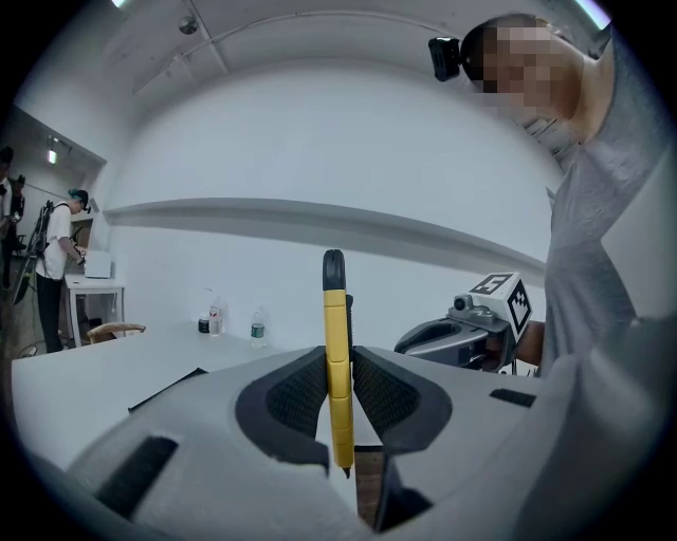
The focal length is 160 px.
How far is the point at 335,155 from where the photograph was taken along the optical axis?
2.123 ft

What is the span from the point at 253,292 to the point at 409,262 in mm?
824

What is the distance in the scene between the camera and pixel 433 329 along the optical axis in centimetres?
19.1

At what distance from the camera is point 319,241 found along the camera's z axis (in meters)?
0.779

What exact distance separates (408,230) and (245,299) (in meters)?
0.926

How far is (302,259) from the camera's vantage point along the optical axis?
2.550 feet

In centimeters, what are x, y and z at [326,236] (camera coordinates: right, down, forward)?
(-6.5, -16.9, 78.0)

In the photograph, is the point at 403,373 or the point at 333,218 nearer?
the point at 403,373

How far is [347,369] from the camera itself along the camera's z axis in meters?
0.091

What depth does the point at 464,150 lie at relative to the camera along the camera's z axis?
651 mm

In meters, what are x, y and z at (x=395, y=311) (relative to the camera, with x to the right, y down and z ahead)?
(0.280, 0.208, 0.768)

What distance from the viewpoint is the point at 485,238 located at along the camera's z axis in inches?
24.42

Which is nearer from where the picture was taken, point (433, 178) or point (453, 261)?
point (433, 178)

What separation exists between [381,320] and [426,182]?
27.78 inches

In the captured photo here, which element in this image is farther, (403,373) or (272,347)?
(272,347)

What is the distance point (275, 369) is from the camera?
0.064 meters

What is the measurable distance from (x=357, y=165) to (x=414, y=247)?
1.604ft

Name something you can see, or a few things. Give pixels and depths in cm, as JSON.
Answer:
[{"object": "yellow utility knife", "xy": [336, 348], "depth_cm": 9.3}]
